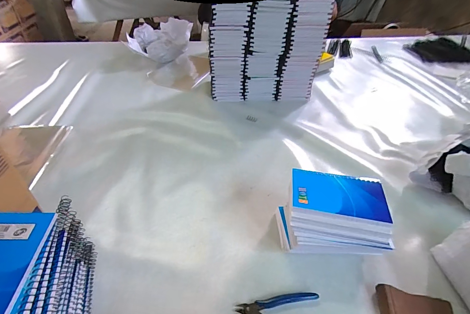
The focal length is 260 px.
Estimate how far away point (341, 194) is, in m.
0.390
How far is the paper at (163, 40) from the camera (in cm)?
103.2
